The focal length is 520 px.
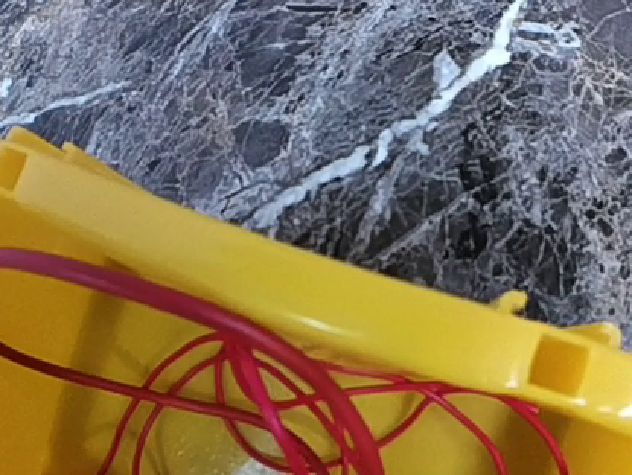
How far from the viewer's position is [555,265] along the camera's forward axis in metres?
0.133

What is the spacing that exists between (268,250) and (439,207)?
0.086 metres

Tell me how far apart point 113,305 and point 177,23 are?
0.319ft

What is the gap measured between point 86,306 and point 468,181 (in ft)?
0.393

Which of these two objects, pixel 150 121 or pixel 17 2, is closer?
pixel 150 121

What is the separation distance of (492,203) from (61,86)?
0.510 feet

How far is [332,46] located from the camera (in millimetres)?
157

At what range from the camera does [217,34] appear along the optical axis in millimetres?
166

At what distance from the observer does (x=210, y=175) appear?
156mm

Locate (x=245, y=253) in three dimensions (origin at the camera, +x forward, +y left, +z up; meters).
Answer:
(0.066, 0.009, -0.002)

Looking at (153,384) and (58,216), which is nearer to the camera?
(58,216)

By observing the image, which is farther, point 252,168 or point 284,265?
point 252,168

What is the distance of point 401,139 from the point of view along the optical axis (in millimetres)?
148

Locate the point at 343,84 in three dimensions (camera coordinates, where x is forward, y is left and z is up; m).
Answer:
(0.154, -0.008, 0.046)

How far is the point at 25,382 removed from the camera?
0.128 m

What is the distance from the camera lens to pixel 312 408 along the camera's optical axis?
5.27 inches

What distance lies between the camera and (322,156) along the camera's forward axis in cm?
15.1
